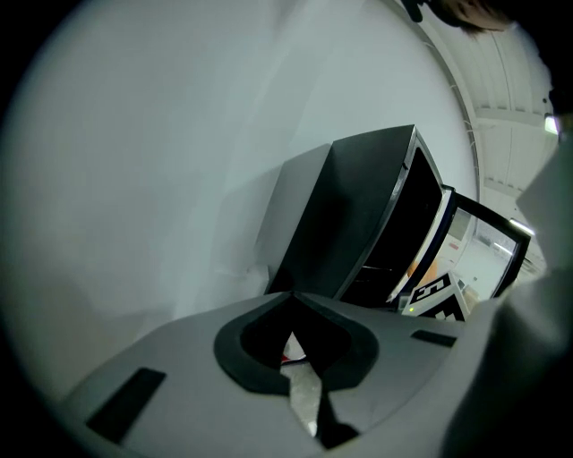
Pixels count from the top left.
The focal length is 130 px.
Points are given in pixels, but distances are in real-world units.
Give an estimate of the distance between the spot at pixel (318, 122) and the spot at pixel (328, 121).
4.8 cm
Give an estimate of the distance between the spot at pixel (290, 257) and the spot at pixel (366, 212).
39.5 cm
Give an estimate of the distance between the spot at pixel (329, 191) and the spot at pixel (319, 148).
21.1 cm
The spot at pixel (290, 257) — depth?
60.7 cm
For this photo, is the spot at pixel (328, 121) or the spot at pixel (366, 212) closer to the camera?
the spot at pixel (366, 212)
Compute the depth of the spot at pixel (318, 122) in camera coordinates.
47.1 cm
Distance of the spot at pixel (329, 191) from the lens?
46.7 cm
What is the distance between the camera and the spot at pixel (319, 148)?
51.7 cm
